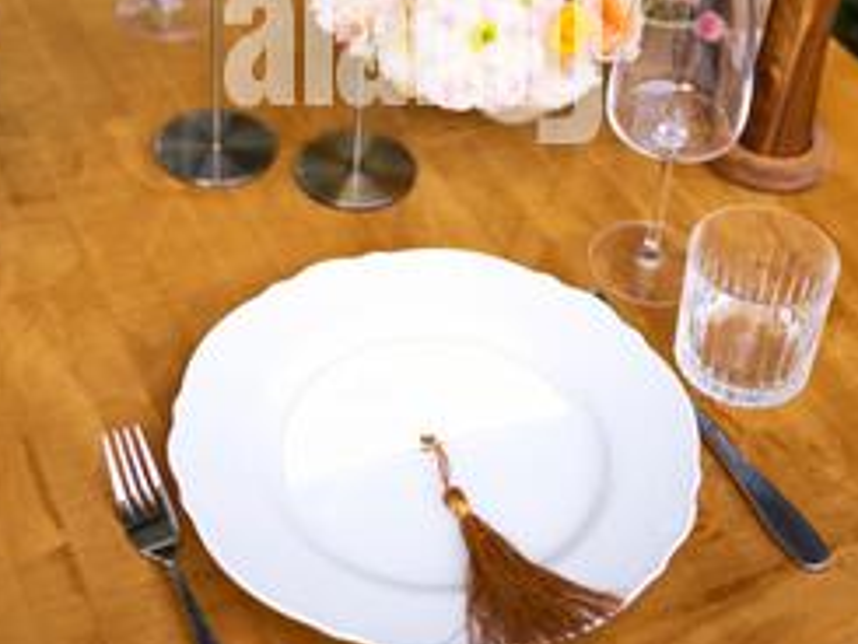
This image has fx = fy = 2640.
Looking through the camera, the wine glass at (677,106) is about 1.4 m away.
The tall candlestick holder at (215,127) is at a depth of 1.5 m.
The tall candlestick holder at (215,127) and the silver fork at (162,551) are 0.3 m apart.
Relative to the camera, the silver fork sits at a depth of 1.2 m.
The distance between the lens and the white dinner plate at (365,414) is 1.3 m.
